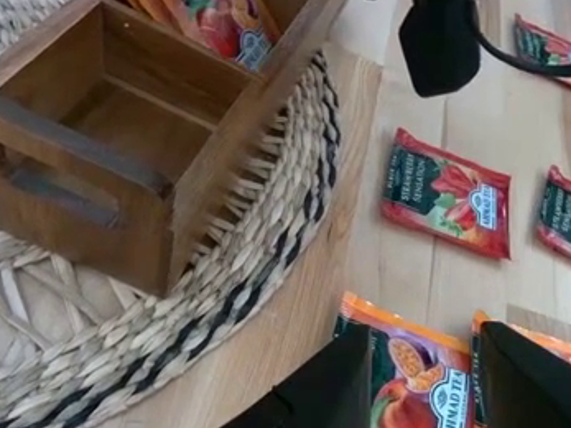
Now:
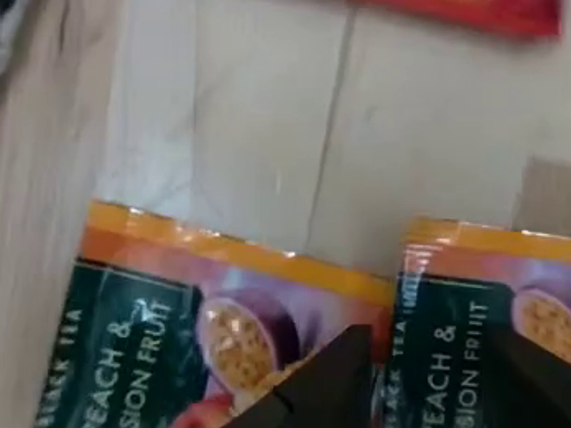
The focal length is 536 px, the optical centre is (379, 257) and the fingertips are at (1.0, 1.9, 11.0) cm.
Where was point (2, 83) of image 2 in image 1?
[308, 245]
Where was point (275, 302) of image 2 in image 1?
[419, 343]
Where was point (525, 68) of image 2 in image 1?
[500, 271]
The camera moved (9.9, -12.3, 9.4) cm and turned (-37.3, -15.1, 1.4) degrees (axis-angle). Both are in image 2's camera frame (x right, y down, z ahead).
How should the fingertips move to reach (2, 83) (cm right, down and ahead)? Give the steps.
Match in image 1: (308, 245)
Lens distortion: small
Without the rotation = (308, 245) rotated by (37.3, 15.1, -1.4) degrees = (450, -173)
Shift in x = 450 - 2 = 448 px
Pixels from centre = 450 - 379 = 71 px
Depth = (focal length · move right - pixels from centre · move ahead) / shift = (536 · 9.9 - 71 · 9.4) / 448 = (5306.4 - 667.4) / 448 = 4639 / 448 = 10.4 cm
Right of the camera = (x - centre x) · depth / focal length = (2 - 379) · 10.4 / 536 = -7.3 cm
Down from the camera = (y - centre y) · depth / focal length = (83 - 257) · 10.4 / 536 = -3.4 cm
Offset = (right, down, depth) - fingertips = (-7.3, -3.4, 10.4) - (1.0, 1.9, 11.0) = (-8.3, -5.3, -0.6) cm
Would the fingertips close on that exact spot? no
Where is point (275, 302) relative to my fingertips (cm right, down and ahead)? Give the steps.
Match in image 1: (419, 343)
Lens distortion: small
Without the rotation = (419, 343) rotated by (37.3, 15.1, -1.4) degrees = (585, -43)
Shift in y = -43 - 302 = -345 px
Pixels from centre = -43 - 257 = -300 px
Depth = (focal length · move down - pixels from centre · move ahead) / shift = (536 · (-12.3) - (-300) · 9.4) / (-345) = (-6592.8 - (-2820)) / (-345) = -3772.8 / (-345) = 10.9 cm
Right of the camera = (x - centre x) · depth / focal length = (275 - 379) · 10.9 / 536 = -2.1 cm
Down from the camera = (y - centre y) · depth / focal length = (302 - 257) · 10.9 / 536 = 0.9 cm
Offset = (right, down, depth) - fingertips = (-2.1, 0.9, 10.9) - (1.0, 1.9, 11.0) = (-3.1, -1.0, -0.1) cm
Would the fingertips close on that exact spot? maybe
